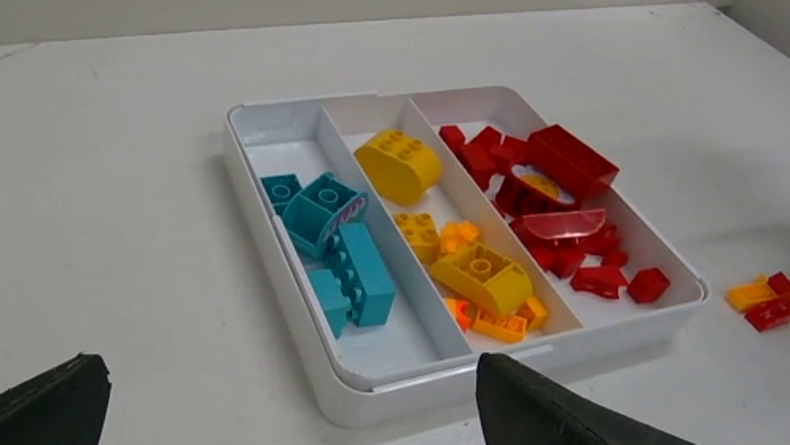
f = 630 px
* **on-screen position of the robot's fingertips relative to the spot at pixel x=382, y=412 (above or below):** above
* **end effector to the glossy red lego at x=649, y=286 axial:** 19.9 centimetres
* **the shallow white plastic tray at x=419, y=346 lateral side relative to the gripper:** right
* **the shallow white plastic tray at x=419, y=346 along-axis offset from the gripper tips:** 14.3 centimetres
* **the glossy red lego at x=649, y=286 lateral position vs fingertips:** right 24.4 centimetres
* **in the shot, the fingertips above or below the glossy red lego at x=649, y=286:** below
